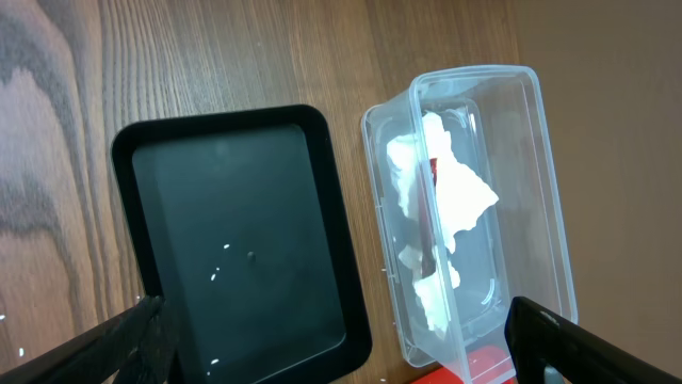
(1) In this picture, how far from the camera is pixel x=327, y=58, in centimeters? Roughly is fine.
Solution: It's 39 centimeters away.
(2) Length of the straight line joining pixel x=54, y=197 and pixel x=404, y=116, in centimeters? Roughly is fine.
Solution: I get 31 centimeters.
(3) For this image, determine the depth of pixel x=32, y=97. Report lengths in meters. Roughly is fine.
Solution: It's 0.28 meters away.
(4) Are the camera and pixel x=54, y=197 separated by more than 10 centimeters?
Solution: Yes.
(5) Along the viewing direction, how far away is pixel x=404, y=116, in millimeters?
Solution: Roughly 342 millimeters from the viewpoint.
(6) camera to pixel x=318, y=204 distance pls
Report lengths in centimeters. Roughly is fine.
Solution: Around 38 centimeters.
